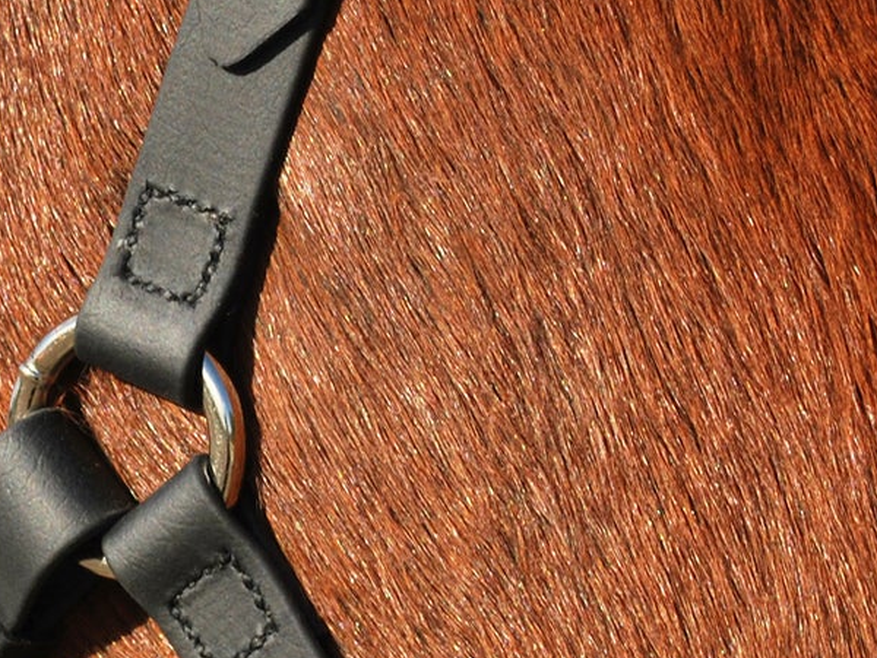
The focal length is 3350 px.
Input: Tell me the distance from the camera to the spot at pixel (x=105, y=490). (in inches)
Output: 22.1 in
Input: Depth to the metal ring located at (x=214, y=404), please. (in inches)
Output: 21.7 in
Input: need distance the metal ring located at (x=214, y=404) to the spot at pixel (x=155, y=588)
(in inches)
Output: 1.3 in
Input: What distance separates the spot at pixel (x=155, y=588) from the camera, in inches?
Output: 21.9 in
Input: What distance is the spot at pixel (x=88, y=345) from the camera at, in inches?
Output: 21.9 in
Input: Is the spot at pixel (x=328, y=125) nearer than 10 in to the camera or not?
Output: no
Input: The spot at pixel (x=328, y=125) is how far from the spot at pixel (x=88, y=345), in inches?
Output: 2.1 in
